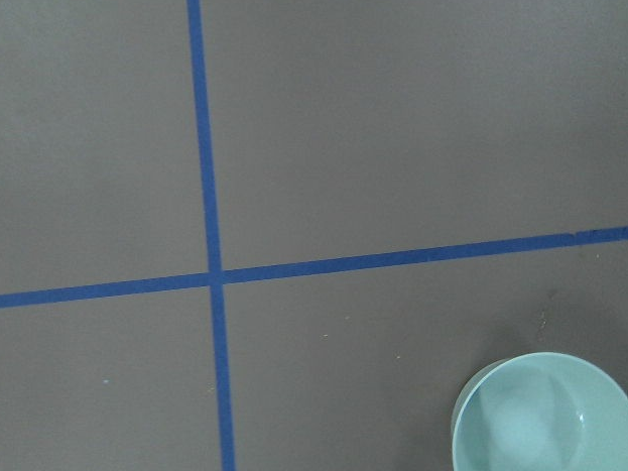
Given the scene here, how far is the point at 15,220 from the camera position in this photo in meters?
0.36

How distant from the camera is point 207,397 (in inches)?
13.63

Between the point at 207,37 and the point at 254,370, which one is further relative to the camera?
the point at 207,37

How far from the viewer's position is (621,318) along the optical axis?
1.139 feet

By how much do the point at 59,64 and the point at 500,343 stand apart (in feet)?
1.32

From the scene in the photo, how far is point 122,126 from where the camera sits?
365 mm

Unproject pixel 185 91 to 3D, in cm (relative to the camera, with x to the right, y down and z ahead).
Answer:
(-10.0, -11.3, 36.7)

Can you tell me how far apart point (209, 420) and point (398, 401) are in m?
0.14

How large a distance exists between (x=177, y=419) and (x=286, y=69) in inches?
10.97

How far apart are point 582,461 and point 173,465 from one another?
29.8cm

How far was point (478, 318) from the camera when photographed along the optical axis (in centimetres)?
34.9

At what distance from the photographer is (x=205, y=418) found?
0.34 meters

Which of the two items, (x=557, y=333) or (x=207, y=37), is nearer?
(x=557, y=333)

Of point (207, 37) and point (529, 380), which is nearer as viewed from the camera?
point (529, 380)

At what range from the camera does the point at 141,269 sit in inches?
13.99

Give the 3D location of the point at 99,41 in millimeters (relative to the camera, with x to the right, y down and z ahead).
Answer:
(-171, -154, 371)

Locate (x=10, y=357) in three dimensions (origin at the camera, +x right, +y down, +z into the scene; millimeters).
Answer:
(-230, 92, 351)

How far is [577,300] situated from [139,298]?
1.076 feet

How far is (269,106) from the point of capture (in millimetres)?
364

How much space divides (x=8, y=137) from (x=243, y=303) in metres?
0.23

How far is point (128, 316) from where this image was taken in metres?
0.35
